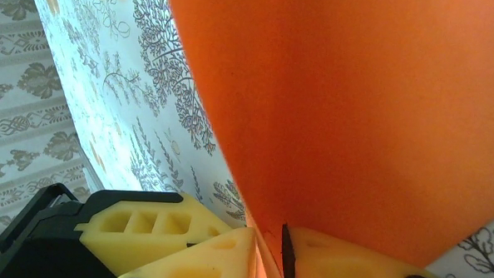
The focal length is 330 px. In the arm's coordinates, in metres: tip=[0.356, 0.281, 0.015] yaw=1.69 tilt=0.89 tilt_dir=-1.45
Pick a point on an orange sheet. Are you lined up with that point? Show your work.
Orange sheet: at (359, 47)
Where the gripper would land if lowered vertically: (272, 240)
Error right in the image ≈ 0.018 m
Error up in the image ≈ 0.058 m
Image right, in the arm's axes = (cos(yaw), sin(yaw)) = (cos(1.69), sin(1.69)) = (-0.119, 0.993)
Image up, in the arm's axes = (-sin(yaw), cos(yaw)) = (-0.993, -0.119)
Move = error right * image right + error up * image up = 0.018 * (-0.119, 0.993) + 0.058 * (-0.993, -0.119) = (-0.060, 0.011) m
New position = tip + move = (0.356, 0.281) + (-0.060, 0.011) = (0.296, 0.292) m
Length of the move = sqrt((-0.060)^2 + 0.011^2) = 0.061 m
Lined up (within 0.02 m)? 0.061 >= 0.02, so no
